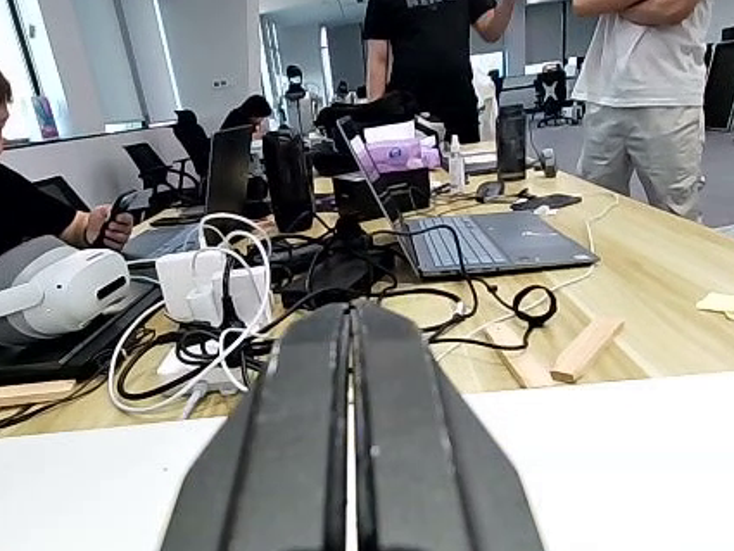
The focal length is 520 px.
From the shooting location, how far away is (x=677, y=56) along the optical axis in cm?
158.4

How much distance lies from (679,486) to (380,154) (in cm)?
92.4

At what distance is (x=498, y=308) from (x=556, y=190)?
2.219ft

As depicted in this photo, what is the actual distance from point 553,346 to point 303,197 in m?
0.753

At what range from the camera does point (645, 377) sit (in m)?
0.456

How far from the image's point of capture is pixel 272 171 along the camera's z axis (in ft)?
3.719

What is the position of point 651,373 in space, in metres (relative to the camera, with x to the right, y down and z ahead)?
(0.245, 0.085, 0.461)

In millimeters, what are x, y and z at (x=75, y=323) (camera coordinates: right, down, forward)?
(-336, 56, 593)

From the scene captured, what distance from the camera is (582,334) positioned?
52.0cm

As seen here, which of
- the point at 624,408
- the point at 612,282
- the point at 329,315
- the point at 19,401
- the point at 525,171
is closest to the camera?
the point at 329,315

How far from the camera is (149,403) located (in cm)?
49.4

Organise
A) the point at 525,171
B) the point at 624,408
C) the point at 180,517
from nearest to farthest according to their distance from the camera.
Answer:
1. the point at 180,517
2. the point at 624,408
3. the point at 525,171

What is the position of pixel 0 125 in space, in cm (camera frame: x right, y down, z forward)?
(-66.2, -27.1, 93.1)

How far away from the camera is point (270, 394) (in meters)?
0.072

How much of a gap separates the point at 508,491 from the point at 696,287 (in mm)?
664

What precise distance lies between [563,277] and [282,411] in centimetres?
67.7

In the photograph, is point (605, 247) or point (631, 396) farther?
point (605, 247)

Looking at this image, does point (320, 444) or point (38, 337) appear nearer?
point (320, 444)

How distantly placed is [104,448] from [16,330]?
249 millimetres

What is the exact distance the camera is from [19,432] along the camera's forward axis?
18.65 inches

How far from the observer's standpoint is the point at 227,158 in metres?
1.048

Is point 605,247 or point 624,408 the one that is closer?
point 624,408

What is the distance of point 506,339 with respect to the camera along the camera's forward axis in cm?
53.6
